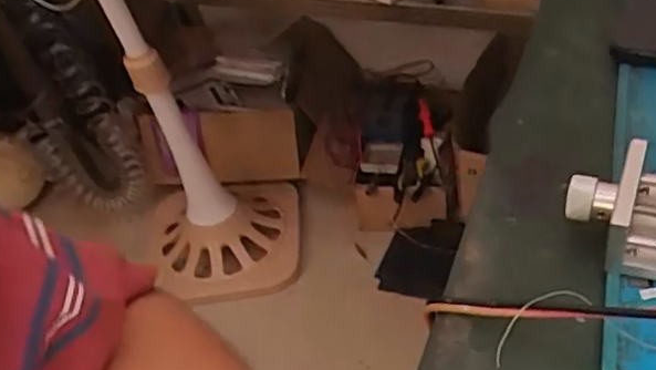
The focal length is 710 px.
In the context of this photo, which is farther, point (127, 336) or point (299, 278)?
point (299, 278)

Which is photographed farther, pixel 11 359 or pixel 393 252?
pixel 393 252

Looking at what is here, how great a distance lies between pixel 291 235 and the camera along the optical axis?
1373 millimetres

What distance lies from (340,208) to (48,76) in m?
0.543

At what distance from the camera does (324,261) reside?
4.500ft

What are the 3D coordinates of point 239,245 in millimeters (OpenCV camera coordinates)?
(-157, 115, 1363)

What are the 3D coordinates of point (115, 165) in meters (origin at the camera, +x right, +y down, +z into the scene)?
(-0.401, -0.030, 1.493)

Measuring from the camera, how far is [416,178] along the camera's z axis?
4.349ft

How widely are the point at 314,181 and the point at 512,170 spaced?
1064mm

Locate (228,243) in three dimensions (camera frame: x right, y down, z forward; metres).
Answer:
(-0.176, 0.110, 1.358)

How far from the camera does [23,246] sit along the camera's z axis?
0.278 meters

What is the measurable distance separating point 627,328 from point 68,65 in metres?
1.194

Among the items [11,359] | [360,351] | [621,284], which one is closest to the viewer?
[11,359]

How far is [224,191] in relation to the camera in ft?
4.582

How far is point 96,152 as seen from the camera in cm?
147.7

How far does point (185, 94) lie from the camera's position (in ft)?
4.962

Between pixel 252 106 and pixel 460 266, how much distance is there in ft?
3.865

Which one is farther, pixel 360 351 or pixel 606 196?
pixel 360 351

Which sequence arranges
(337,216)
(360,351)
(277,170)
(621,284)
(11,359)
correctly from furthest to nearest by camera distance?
(277,170) → (337,216) → (360,351) → (621,284) → (11,359)

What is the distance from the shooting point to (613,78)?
15.78 inches

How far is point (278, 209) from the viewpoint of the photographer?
1.419m

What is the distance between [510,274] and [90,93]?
112.5cm

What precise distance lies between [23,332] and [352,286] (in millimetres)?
1075
